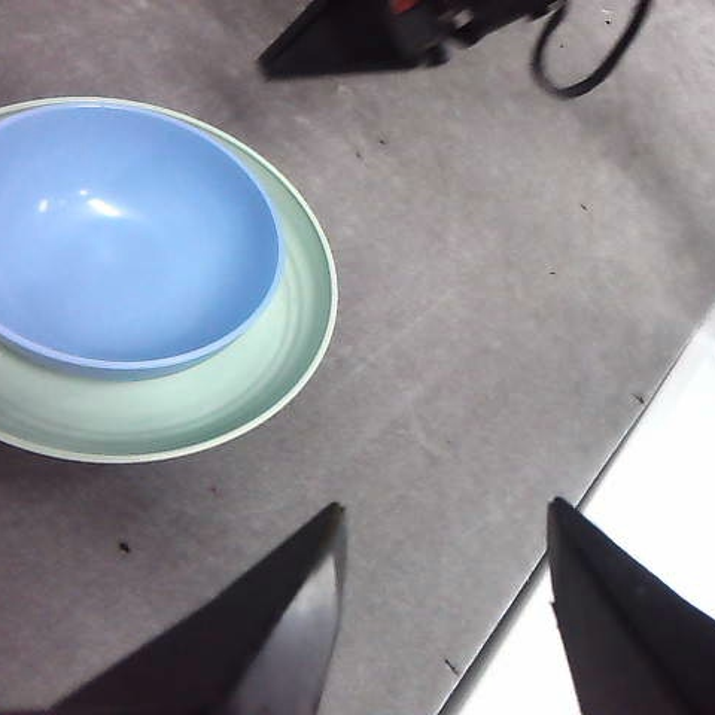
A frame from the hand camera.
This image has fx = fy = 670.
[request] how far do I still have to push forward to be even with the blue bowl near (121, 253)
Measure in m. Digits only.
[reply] 0.234
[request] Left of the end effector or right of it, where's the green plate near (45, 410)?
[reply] left
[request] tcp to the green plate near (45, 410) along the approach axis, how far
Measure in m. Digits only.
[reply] 0.148
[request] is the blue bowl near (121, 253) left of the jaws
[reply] yes
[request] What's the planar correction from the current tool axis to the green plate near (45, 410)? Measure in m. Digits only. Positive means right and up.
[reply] (-0.166, -0.046)
